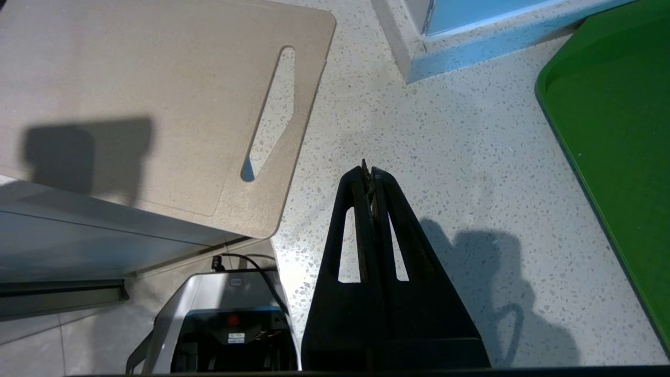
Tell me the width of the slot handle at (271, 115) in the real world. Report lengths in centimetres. 3.0 centimetres
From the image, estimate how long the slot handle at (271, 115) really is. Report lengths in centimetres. 12.5 centimetres
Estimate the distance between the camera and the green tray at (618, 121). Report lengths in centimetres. 29.5 centimetres
